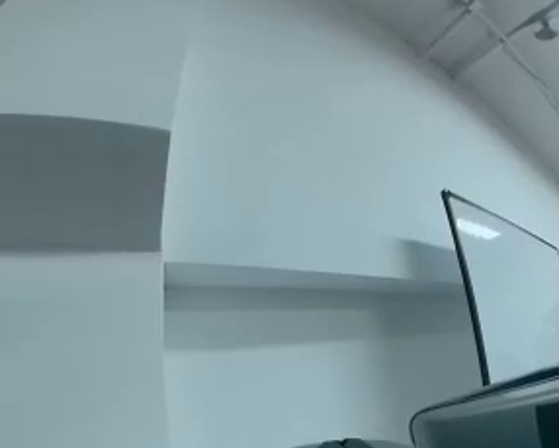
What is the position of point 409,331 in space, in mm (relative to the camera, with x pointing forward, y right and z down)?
(882, 437, 352)

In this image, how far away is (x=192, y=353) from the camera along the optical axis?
0.609m

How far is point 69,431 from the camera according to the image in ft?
1.062

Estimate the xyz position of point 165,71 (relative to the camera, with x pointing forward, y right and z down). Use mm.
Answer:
(501, -196, -263)

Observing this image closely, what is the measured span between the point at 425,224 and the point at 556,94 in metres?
2.630

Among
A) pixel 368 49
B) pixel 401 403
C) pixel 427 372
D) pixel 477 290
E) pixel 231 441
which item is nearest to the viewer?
pixel 231 441

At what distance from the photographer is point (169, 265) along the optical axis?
546mm

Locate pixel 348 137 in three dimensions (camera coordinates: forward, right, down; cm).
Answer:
(94.2, 21.3, -27.9)

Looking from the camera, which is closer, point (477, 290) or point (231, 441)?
point (231, 441)

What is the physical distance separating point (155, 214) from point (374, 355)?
2.285 ft

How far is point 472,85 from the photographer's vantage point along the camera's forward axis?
1.994 m

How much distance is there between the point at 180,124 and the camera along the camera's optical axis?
2.258 feet

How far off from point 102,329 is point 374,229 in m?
0.675

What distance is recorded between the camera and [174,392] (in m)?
0.554

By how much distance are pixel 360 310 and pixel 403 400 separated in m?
0.327

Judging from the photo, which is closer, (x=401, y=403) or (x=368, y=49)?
(x=401, y=403)

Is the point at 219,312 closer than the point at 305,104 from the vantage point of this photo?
Yes

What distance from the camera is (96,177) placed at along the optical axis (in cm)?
43.6

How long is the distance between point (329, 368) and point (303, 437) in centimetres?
19.4

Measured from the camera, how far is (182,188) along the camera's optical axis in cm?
61.2

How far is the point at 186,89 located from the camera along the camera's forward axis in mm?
747

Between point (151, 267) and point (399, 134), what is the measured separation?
1017 mm

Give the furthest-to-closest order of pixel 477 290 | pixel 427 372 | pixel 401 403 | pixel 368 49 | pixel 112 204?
pixel 368 49
pixel 427 372
pixel 401 403
pixel 477 290
pixel 112 204
